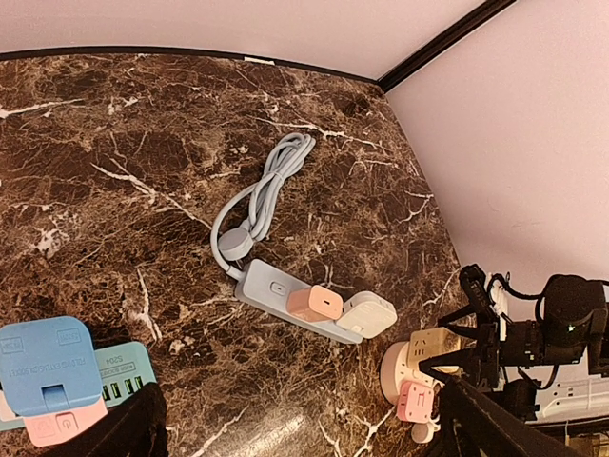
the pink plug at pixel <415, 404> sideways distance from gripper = Right 16.0 cm.
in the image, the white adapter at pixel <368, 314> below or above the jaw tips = Above.
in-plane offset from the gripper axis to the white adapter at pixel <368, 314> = Right 7.9 cm; down 14.7 cm.
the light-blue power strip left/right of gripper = Left.
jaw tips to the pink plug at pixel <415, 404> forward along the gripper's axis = 19.3 cm.
